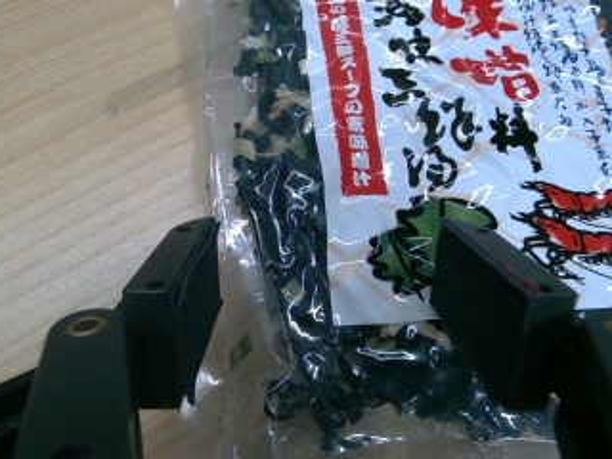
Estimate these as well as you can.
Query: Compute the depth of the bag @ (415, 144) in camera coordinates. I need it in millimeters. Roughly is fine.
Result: 102 mm
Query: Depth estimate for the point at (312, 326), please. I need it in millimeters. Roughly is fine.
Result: 91 mm
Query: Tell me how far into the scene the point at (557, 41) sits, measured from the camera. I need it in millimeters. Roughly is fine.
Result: 136 mm
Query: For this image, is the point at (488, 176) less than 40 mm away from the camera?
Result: nope
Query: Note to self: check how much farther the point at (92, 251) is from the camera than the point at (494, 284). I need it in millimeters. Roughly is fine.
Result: 44 mm
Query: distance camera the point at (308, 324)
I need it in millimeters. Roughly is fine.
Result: 91 mm
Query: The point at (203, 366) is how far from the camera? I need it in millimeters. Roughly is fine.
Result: 97 mm
